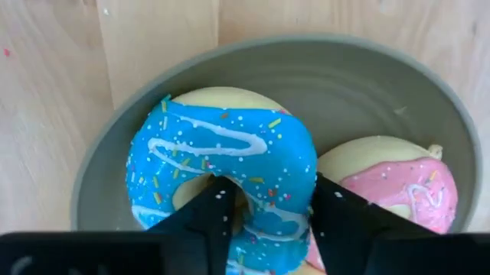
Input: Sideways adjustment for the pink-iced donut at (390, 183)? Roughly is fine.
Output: Right by 2 in
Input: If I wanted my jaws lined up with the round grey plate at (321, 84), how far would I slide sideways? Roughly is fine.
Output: Right by 1 in
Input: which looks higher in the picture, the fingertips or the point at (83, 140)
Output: The point at (83, 140)
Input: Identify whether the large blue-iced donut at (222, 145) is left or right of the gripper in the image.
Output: Left
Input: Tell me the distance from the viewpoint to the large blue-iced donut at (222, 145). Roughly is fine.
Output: Approximately 3 in
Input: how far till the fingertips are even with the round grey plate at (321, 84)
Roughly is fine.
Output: Approximately 1 in
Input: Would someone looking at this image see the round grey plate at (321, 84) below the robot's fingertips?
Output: No
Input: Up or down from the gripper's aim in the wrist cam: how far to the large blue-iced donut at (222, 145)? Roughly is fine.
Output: Up by 1 in
